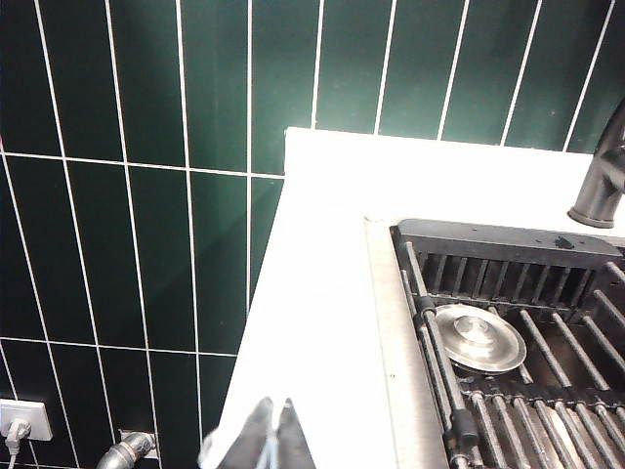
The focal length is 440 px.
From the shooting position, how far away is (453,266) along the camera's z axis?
1.435 ft

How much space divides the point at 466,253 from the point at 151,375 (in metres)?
0.567

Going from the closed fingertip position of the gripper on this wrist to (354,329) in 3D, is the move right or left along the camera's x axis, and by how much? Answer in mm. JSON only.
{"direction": "right", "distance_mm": 33}

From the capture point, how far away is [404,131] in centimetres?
54.7

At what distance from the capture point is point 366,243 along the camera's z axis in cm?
41.8

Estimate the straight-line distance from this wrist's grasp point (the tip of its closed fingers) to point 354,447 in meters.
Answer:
0.146

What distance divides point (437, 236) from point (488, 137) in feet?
0.646

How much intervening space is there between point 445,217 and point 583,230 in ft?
0.482

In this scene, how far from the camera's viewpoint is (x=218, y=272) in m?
0.642

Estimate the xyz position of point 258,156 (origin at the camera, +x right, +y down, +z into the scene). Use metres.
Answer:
(-0.079, -0.100, 0.562)

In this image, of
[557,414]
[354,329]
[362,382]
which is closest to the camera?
[362,382]

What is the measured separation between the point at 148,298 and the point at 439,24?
1.768 feet

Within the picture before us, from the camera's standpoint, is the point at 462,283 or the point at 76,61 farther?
the point at 76,61

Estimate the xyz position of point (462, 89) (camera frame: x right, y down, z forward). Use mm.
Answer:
(166, -172, 522)

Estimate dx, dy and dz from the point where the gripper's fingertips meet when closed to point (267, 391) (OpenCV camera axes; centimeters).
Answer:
(-2.1, 5.0, 15.5)

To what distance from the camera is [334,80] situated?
1.708 ft

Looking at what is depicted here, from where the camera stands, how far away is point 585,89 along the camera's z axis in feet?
1.692

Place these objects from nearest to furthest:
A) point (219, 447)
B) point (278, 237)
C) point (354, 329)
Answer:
point (219, 447), point (354, 329), point (278, 237)

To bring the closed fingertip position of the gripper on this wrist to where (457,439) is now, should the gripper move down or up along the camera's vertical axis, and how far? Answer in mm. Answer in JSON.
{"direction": "down", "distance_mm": 73}

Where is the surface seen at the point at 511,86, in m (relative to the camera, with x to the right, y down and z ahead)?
(0.221, -0.173, 0.518)

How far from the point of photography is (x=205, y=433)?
0.799m

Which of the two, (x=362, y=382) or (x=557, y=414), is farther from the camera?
(x=557, y=414)

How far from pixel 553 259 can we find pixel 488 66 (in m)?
0.233

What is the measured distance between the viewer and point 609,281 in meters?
0.422

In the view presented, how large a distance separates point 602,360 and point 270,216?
1.316 feet

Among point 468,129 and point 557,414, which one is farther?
point 468,129

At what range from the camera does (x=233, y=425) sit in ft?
0.751
